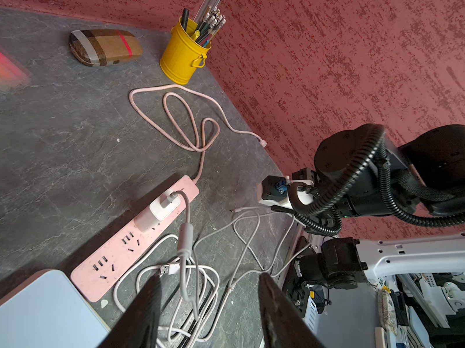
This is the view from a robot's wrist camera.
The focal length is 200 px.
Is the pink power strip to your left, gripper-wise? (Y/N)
Y

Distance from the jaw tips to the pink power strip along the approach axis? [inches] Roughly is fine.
around 4 inches

